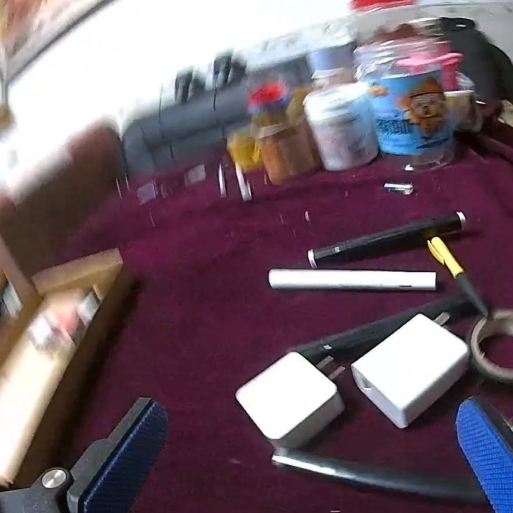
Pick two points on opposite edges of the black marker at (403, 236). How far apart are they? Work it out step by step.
Physical size ≈ 14.6 cm
Edges: (309, 263), (466, 220)
Size in pixels = sqrt((466 - 309)^2 + (263 - 220)^2) = 163 px
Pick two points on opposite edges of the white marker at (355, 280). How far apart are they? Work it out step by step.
Physical size ≈ 14.2 cm
Edges: (268, 279), (437, 281)
Size in pixels = sqrt((437 - 268)^2 + (281 - 279)^2) = 169 px
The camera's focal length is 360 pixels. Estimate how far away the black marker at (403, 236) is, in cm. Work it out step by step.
Distance from the camera = focal length * physical size / size in pixels = 360 * 14.6 / 163 = 32.2 cm
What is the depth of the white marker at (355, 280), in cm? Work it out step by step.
Distance from the camera = focal length * physical size / size in pixels = 360 * 14.2 / 169 = 30.2 cm
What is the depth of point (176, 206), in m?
0.558
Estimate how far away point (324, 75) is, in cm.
48.4
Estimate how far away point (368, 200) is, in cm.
39.7
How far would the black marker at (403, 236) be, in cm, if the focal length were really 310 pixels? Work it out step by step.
Distance from the camera = focal length * physical size / size in pixels = 310 * 14.6 / 163 = 27.8 cm
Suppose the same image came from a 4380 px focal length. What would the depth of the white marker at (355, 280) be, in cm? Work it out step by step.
Distance from the camera = focal length * physical size / size in pixels = 4380 * 14.2 / 169 = 368.0 cm
